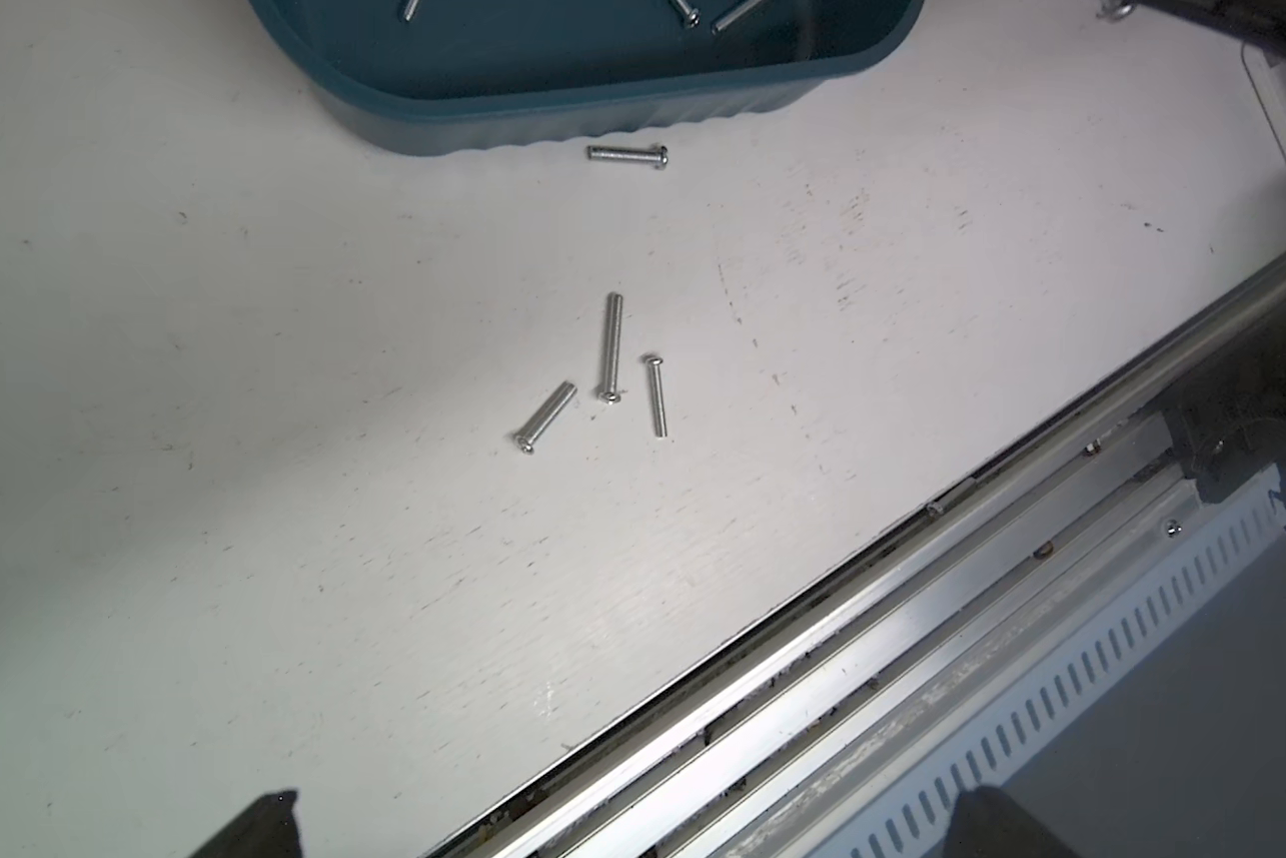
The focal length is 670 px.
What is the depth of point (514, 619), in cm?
27.7
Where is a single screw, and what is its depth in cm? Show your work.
Location: (627, 154)
Edge pixels: (586, 156), (668, 156)
Span in pixels = 668 - 586 = 82 px
Physical span ~ 3.5 cm
Depth = focal length * physical span / span in pixels = 670 * 3.5 / 82 = 28.6 cm
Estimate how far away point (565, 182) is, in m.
0.283
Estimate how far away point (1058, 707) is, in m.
0.363
